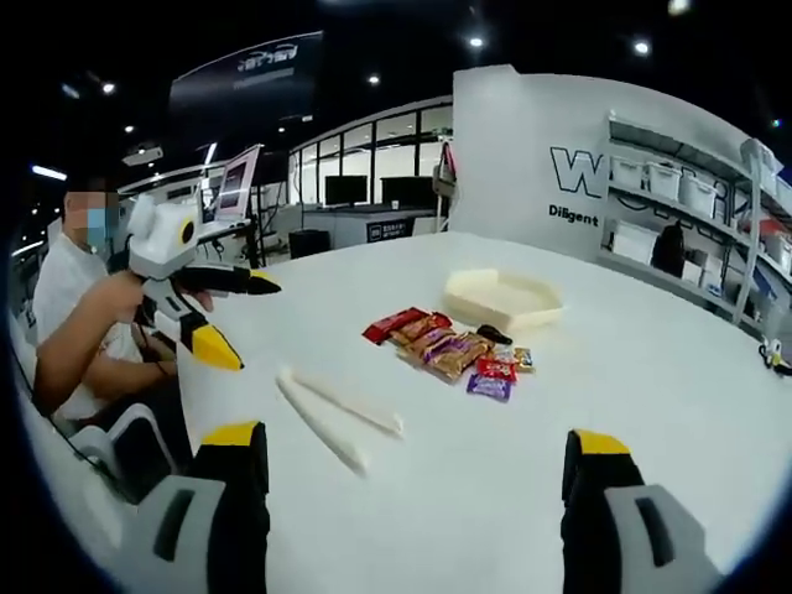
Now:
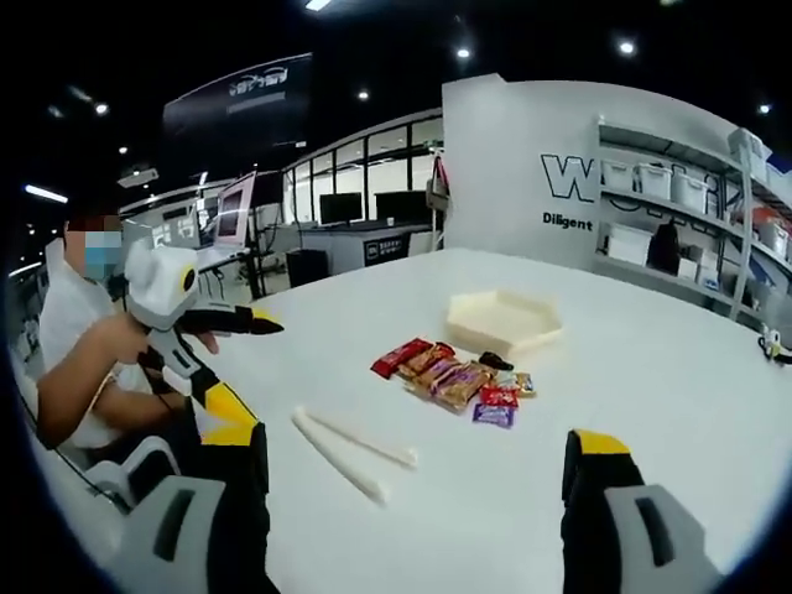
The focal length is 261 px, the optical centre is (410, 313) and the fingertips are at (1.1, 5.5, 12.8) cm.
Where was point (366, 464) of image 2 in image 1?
[349, 431]
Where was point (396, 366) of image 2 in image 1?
[389, 333]
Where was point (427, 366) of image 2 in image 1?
[421, 334]
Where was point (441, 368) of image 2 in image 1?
[436, 335]
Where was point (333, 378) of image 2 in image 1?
[324, 341]
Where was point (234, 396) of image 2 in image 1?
[223, 339]
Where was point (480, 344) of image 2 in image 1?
[478, 317]
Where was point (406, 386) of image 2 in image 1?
[398, 352]
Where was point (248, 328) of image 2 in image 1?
[245, 289]
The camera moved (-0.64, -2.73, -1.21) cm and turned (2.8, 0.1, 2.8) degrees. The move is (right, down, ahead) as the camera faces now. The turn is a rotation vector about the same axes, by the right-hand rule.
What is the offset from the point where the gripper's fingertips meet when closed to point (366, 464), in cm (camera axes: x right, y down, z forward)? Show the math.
In image 1: (349, 431)
Lens distortion: too large to triangulate
Estimated depth: about 20.4 cm
Right of the camera: about -4.0 cm
Down from the camera: about 13.6 cm
Offset = (right, down, depth) - fingertips = (-4.0, 13.6, 20.4) - (1.1, 5.5, 12.8) = (-5.1, 8.1, 7.6) cm
Would closing now pinch that exact spot? no
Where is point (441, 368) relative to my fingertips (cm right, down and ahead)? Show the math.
In image 1: (436, 335)
Lens distortion: small
With the camera's turn undone = (436, 335) rotated by (-2.8, -0.1, -2.8) degrees = (437, 347)
Shift in y = 347 - 368 = -21 px
Pixels from centre = 347 - 313 = 34 px
Depth = (focal length * move down - pixels from centre * move ahead) / shift = (261 * (-2.73) - 34 * (-1.21)) / (-21) = (-712.53 - (-41.14)) / (-21) = -671.39 / (-21) = 32.0 cm
Right of the camera: about 3.8 cm
Down from the camera: about 6.9 cm
Offset = (right, down, depth) - fingertips = (3.8, 6.9, 32.0) - (1.1, 5.5, 12.8) = (2.7, 1.4, 19.2) cm
Would closing now pinch that exact spot? no
